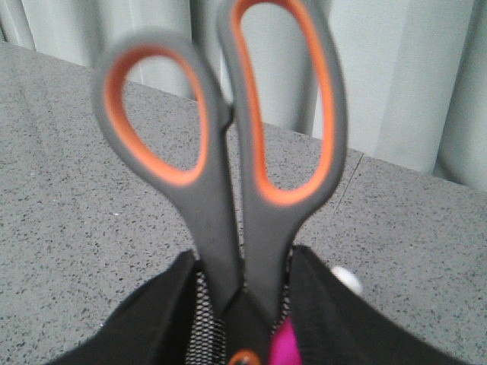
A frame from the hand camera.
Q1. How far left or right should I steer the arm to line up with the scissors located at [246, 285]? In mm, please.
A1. 1 millimetre to the left.

